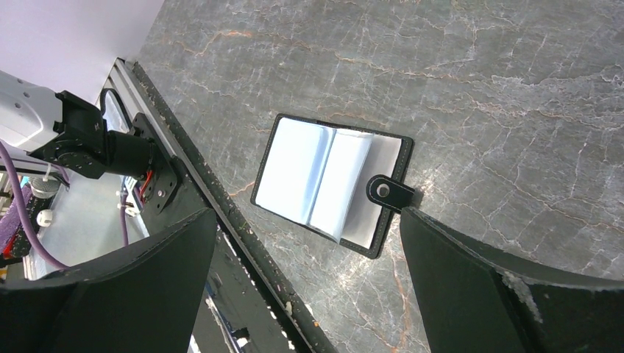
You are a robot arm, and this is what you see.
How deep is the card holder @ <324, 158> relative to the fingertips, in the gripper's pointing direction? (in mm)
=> about 121 mm
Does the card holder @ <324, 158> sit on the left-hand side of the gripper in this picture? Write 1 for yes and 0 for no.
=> 0
